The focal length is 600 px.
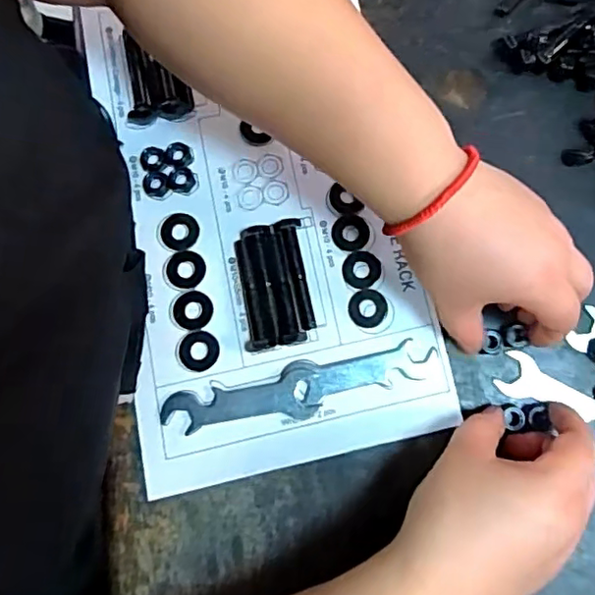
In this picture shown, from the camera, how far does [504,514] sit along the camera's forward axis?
288 millimetres

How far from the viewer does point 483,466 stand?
0.308 meters

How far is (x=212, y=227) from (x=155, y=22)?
13.9 centimetres

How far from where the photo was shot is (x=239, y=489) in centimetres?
37.3

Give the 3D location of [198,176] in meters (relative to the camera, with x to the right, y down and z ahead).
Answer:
(-0.065, -0.081, 0.393)

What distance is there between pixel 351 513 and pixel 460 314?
137 mm

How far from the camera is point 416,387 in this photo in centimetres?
36.9

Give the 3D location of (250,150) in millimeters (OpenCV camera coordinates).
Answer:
(-31, -99, 394)

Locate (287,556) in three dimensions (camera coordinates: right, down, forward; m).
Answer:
(-0.005, 0.149, 0.369)

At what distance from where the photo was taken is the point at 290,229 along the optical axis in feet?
1.227

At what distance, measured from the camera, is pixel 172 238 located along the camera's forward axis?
15.26 inches

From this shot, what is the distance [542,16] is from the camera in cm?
39.5

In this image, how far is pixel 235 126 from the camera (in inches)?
15.64

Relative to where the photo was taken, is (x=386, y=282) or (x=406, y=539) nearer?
(x=406, y=539)

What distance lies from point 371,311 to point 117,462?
17.7cm

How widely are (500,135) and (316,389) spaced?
0.211 meters

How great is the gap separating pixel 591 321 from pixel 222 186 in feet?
0.836

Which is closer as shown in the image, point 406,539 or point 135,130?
point 406,539

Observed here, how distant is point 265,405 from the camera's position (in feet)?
1.216

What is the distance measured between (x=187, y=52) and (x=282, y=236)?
129mm
